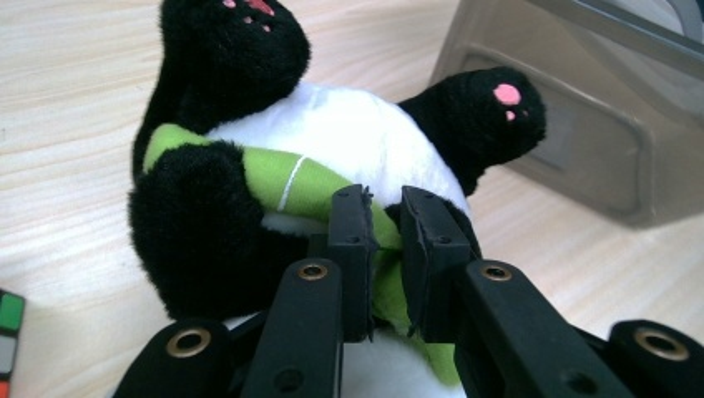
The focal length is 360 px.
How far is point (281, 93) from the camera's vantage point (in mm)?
129

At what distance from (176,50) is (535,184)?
25.2cm

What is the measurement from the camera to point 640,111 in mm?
191

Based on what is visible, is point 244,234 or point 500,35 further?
point 500,35

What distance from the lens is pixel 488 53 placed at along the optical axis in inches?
8.24

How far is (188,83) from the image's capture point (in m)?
0.123

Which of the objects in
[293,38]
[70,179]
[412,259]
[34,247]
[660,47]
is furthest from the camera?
[70,179]

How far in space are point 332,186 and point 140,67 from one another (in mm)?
227

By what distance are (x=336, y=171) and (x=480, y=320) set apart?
7.2 centimetres

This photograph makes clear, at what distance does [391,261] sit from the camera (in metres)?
0.122

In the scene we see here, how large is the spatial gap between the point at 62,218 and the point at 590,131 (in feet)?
1.021

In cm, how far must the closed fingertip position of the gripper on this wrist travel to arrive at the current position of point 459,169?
6.1

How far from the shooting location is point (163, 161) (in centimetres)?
9.6

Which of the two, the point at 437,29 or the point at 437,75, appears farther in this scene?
the point at 437,29

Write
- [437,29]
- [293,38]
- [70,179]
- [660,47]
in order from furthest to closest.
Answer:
[437,29] → [70,179] → [660,47] → [293,38]

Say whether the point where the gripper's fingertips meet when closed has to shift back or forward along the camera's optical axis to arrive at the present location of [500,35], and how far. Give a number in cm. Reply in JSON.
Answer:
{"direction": "forward", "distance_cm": 8.3}

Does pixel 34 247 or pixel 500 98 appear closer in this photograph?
pixel 500 98

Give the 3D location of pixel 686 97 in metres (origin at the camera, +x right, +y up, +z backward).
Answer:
(0.163, 0.050, -0.174)

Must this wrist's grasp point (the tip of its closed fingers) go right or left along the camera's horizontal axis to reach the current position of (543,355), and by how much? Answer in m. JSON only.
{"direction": "right", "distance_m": 0.018}

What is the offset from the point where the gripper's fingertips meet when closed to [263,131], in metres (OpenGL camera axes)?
(-0.040, 0.031, -0.012)

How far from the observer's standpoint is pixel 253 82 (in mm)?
114

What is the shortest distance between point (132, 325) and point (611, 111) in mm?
281

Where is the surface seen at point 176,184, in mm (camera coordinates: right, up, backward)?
(-46, 4, -94)

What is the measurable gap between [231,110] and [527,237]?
0.211 meters

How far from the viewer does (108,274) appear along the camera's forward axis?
0.625 ft

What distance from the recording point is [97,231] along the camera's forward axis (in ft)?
0.656

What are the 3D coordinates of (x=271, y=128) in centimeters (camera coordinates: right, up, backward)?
(-2.8, 2.5, -12.6)
